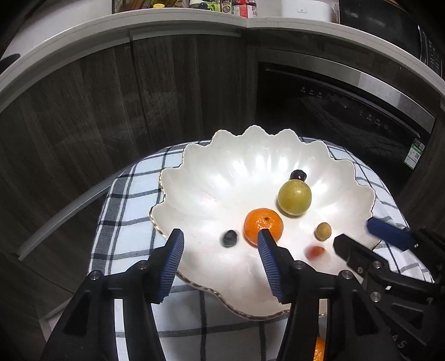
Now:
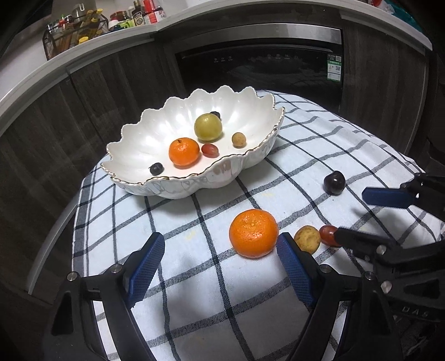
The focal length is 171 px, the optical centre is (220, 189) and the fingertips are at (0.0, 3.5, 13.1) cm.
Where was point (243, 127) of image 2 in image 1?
[327, 208]
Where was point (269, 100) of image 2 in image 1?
[367, 193]
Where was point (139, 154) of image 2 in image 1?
[199, 193]
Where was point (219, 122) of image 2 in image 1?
[310, 199]
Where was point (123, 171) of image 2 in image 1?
[176, 221]
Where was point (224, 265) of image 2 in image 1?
out of view
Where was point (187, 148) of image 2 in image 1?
[272, 228]
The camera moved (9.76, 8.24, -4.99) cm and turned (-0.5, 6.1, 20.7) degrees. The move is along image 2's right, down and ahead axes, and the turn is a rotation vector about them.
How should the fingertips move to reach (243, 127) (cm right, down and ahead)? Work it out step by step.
Same point in image 1: (327, 208)
Lens distortion: too large to triangulate
Estimated depth ≈ 29.1 cm
Right of the camera ≈ 4.2 cm
Down from the camera ≈ -11.0 cm
From the fingertips = (right, down, depth) - fingertips = (4.2, -11.0, 29.1) - (0.0, 3.5, 13.1) = (4.2, -14.5, 16.0) cm
Would closing now pinch that exact spot? no
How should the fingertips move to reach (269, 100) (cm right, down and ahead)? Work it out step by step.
Same point in image 1: (367, 193)
Lens distortion: too large to triangulate
Estimated depth ≈ 24.0 cm
Right of the camera ≈ 7.9 cm
Down from the camera ≈ -14.2 cm
From the fingertips = (right, down, depth) - fingertips = (7.9, -14.2, 24.0) - (0.0, 3.5, 13.1) = (7.9, -17.7, 10.9) cm
Would closing now pinch that exact spot? no
